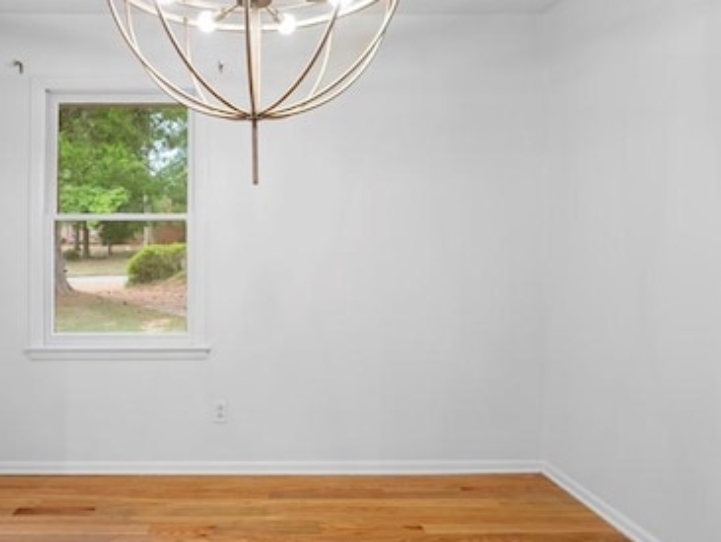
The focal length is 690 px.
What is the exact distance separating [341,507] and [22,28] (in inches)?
119

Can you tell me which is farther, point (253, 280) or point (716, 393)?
point (253, 280)

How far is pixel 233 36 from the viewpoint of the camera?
12.2 feet

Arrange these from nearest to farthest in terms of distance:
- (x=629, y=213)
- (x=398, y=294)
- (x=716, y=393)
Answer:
(x=716, y=393), (x=629, y=213), (x=398, y=294)

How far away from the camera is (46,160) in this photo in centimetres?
364

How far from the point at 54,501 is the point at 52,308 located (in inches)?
40.7

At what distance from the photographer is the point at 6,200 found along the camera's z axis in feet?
11.7

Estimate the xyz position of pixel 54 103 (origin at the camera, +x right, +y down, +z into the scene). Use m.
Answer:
(-1.72, -0.94, 3.67)

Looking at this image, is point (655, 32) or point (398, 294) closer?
point (655, 32)

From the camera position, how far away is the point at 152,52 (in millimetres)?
3666

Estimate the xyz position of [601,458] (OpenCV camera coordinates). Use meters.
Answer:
(1.11, 0.87, 3.50)

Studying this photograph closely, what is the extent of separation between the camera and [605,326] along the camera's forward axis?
346 centimetres

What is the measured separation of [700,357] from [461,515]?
1.28 meters

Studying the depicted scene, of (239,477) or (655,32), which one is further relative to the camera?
(239,477)

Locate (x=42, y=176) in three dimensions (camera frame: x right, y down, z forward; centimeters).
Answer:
(-175, -52, 360)

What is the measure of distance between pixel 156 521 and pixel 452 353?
5.92 feet

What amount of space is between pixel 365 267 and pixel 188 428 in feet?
4.37

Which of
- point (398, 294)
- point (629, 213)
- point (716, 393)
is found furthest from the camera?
point (398, 294)

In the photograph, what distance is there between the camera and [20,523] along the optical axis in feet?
9.91

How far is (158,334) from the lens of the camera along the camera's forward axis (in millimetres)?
3831

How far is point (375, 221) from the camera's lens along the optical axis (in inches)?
154

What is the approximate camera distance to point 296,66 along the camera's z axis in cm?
380

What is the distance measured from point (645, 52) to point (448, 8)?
44.9 inches
